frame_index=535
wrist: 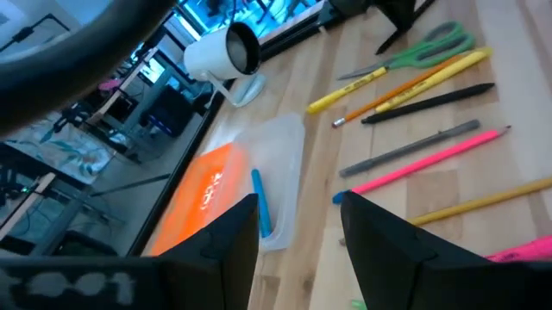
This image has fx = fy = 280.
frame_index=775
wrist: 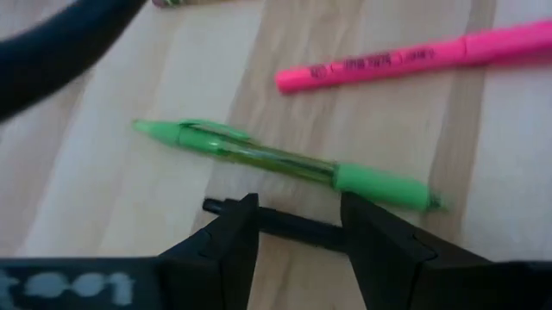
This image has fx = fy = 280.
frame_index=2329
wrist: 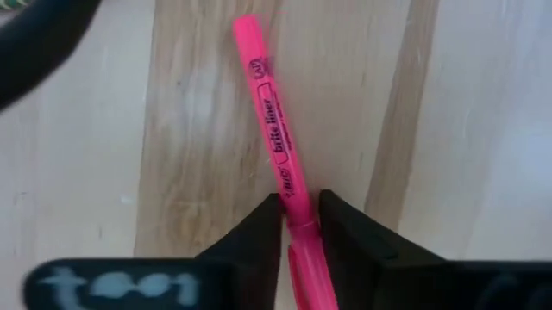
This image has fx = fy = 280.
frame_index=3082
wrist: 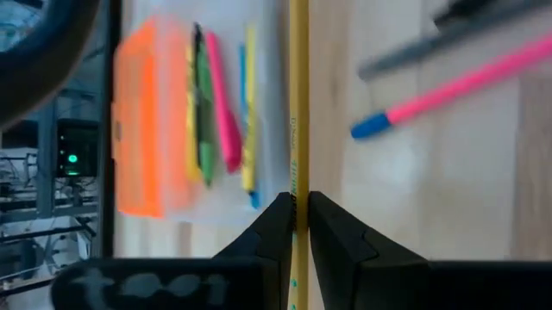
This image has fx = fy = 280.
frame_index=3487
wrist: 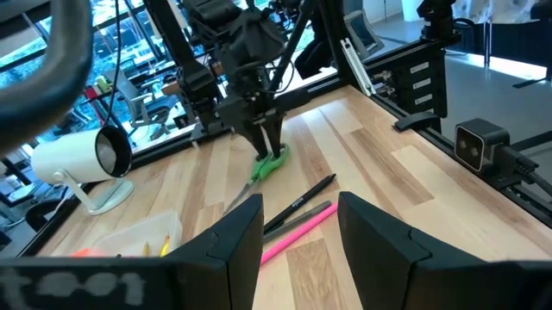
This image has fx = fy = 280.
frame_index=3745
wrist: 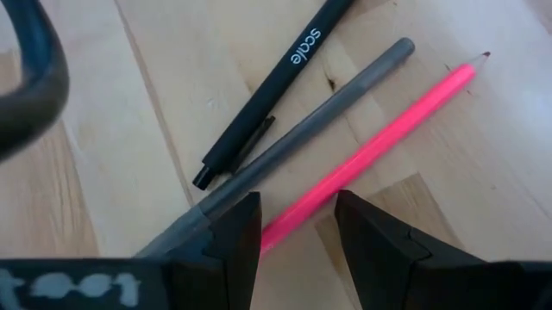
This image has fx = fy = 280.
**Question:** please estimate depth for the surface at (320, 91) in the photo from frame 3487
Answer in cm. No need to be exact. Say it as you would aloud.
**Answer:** Seventy centimetres

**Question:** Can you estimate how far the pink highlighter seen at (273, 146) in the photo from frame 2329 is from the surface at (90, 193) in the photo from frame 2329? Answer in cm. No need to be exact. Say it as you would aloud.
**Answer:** Eight centimetres

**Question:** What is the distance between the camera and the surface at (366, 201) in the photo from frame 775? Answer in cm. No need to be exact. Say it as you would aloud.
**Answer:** Ten centimetres

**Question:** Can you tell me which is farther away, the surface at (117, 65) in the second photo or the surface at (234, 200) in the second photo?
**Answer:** The surface at (117, 65) in the second photo

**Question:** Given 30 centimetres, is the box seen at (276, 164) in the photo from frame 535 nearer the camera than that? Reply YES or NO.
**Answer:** NO

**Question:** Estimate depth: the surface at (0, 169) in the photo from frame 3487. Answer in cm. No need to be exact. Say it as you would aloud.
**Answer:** Three hundred seventy-one centimetres

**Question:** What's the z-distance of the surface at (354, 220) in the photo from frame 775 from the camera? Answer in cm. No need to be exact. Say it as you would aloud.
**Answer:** Nine centimetres

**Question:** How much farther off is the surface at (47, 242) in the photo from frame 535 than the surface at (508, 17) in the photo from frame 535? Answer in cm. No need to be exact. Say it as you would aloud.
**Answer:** One hundred ninety-five centimetres

